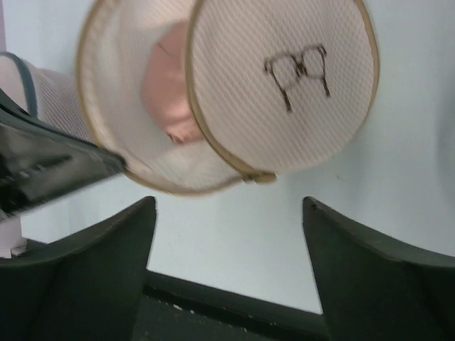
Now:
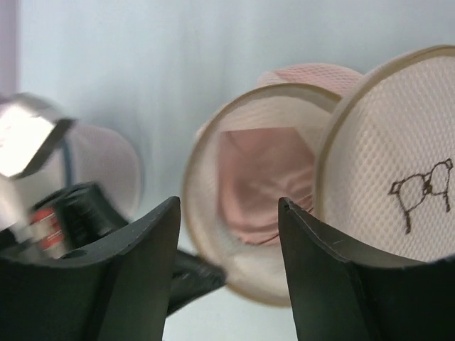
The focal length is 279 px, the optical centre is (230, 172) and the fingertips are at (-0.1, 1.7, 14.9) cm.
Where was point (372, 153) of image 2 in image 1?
[240, 24]
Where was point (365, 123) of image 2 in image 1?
out of view
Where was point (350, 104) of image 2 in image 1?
out of view
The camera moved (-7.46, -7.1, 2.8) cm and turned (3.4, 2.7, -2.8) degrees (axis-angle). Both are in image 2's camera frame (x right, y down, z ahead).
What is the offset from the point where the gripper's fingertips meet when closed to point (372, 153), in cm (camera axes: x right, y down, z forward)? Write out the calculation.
Same point in image 1: (240, 24)
Lens distortion: small
Corrected for the turn = (240, 24) rotated by (-3.4, -2.7, 2.8) degrees = (233, 45)
Shift in x = 233 - 372 = -139 px
Pixels from centre = 233 - 230 = 3 px
Depth = (focal length × move right - pixels from centre × move ahead) / shift = (279 × (-7.46) - 3 × 2.8) / (-139) = (-2081.34 - 8.4) / (-139) = -2089.74 / (-139) = 15.0 cm
Right of the camera = (x - centre x) × depth / focal length = (372 - 230) × 15.0 / 279 = 7.6 cm
Down from the camera = (y - centre y) × depth / focal length = (153 - 172) × 15.0 / 279 = -1.0 cm
Offset = (right, down, depth) - fingertips = (7.6, -1.0, 15.0) - (-0.1, 1.7, 14.9) = (7.7, -2.7, 0.1) cm
Between the fingers? no
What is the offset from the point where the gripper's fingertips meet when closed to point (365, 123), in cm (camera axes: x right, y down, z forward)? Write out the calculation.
Same point in image 1: out of view, so can't triangulate
Depth ≈ 14.3 cm
Right of the camera = (x - centre x) × depth / focal length = (365 - 230) × 14.3 / 279 = 6.9 cm
Down from the camera = (y - centre y) × depth / focal length = (123 - 172) × 14.3 / 279 = -2.5 cm
Offset = (right, down, depth) - fingertips = (6.9, -2.5, 14.3) - (-0.1, 1.7, 14.9) = (7.0, -4.2, -0.6) cm
Between the fingers? no
